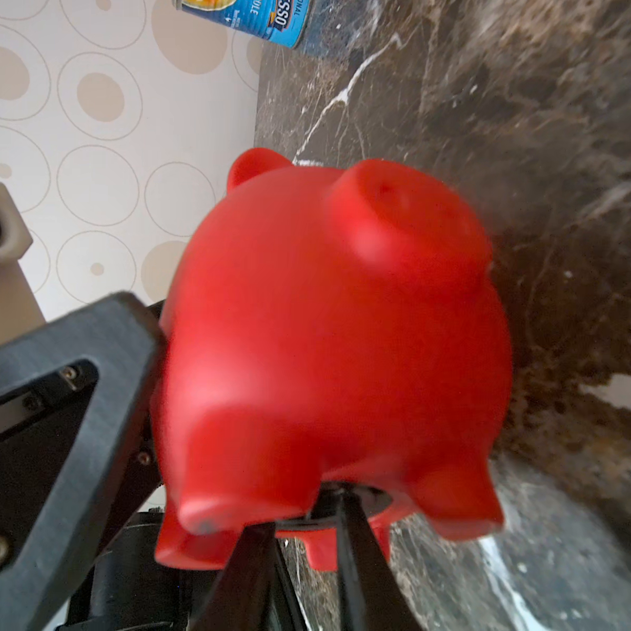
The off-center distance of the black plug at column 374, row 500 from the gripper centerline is 17 mm to the right.
